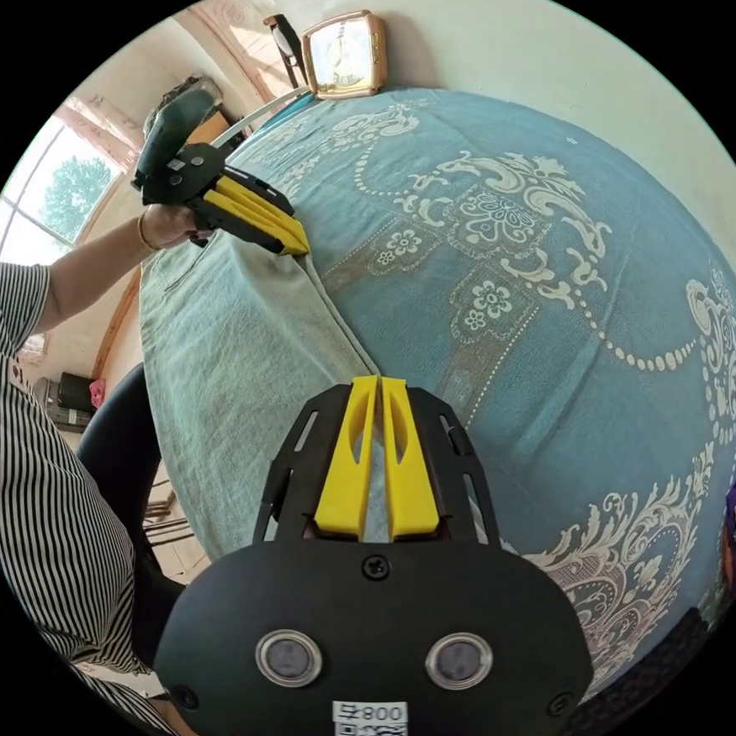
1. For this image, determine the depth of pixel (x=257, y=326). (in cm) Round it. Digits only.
27
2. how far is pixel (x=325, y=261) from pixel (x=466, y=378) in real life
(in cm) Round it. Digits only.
22
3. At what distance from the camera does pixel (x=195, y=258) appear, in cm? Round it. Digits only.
39
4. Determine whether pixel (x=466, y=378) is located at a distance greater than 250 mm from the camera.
No.
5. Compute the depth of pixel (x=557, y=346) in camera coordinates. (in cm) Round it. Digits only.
18
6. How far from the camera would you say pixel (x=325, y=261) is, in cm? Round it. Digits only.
29
